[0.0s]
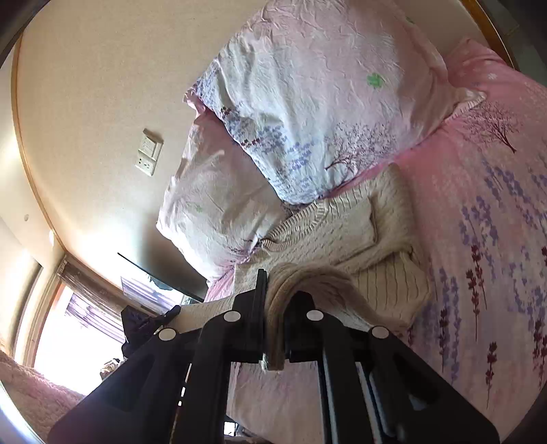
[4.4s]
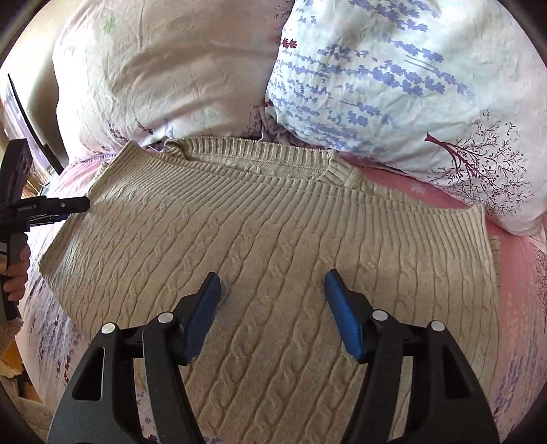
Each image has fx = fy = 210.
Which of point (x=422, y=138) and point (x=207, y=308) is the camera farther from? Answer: point (x=422, y=138)
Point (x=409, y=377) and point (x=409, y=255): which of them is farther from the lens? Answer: point (x=409, y=255)
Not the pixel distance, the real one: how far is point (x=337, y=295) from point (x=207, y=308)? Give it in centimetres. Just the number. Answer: 6.2
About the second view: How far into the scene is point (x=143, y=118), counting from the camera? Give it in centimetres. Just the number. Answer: 19.2
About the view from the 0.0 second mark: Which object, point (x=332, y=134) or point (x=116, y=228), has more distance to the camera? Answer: point (x=116, y=228)
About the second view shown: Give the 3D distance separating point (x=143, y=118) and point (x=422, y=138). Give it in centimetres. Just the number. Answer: 28.5
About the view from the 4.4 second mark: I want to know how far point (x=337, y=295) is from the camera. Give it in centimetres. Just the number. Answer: 9.3
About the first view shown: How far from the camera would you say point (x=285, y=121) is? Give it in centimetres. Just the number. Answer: 33.4
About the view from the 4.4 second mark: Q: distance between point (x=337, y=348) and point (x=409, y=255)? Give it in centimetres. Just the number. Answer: 8.0
